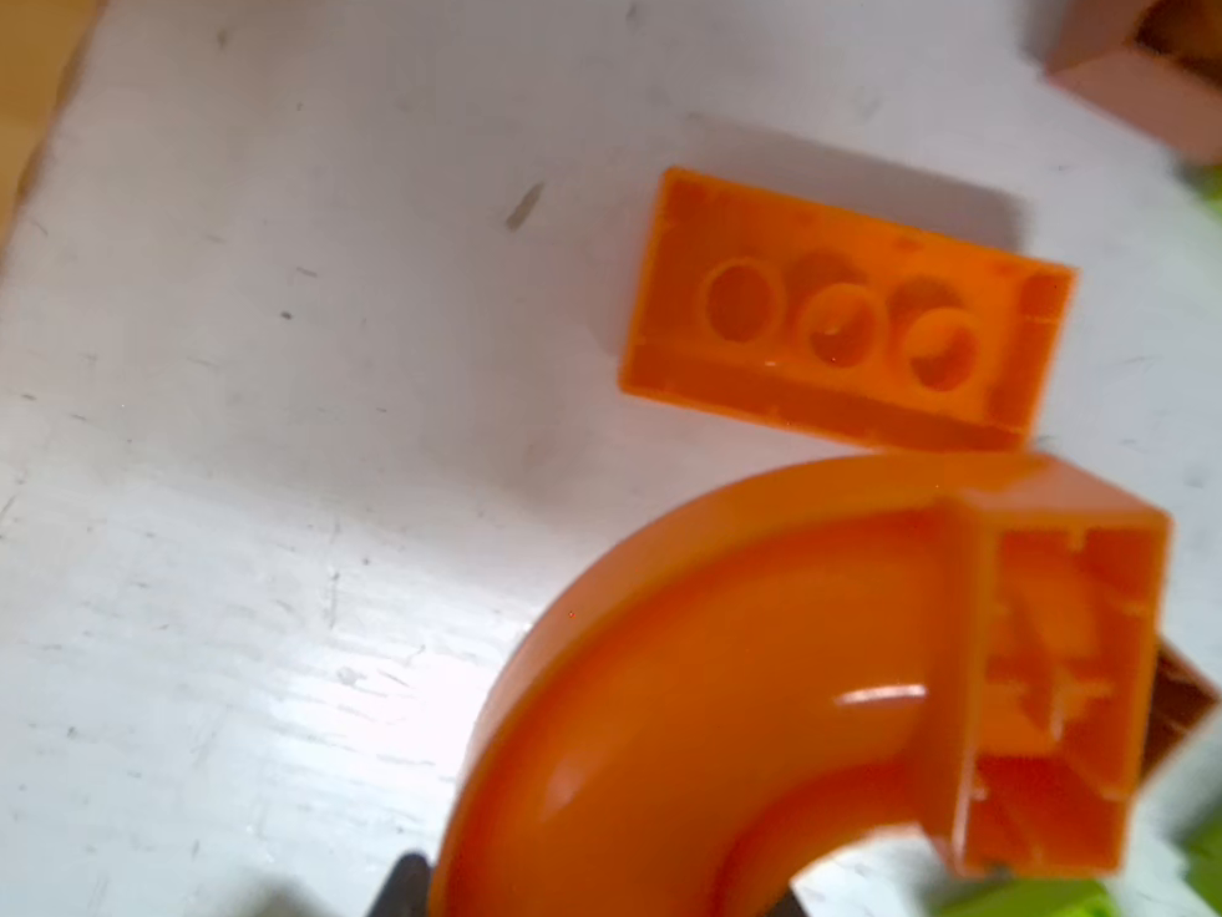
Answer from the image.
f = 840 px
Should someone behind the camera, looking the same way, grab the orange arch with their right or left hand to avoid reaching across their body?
right

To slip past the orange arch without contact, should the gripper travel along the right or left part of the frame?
left

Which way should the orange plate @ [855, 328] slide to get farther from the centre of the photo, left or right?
right

